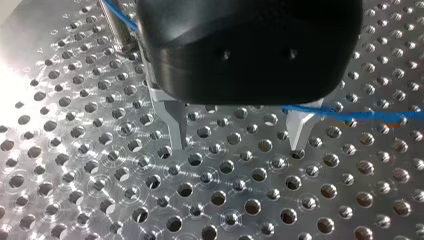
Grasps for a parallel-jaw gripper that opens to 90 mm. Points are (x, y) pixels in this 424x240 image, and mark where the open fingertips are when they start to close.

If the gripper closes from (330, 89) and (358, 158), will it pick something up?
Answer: Yes

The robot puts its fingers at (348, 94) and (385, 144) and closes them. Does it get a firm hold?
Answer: Yes

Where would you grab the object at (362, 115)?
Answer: [[352, 102], [370, 137]]

